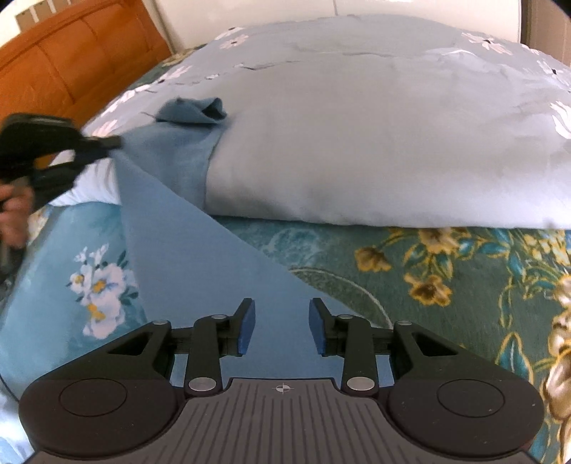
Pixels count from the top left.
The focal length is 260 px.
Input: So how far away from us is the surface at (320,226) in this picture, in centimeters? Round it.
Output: around 25 centimeters
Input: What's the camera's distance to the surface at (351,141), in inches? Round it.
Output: around 10 inches
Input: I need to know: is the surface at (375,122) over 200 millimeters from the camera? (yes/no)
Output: yes
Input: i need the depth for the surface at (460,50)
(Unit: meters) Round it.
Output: around 0.33 meters
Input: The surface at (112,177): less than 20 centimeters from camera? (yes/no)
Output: no
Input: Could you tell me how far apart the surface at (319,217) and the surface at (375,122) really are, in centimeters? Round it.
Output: around 13 centimeters
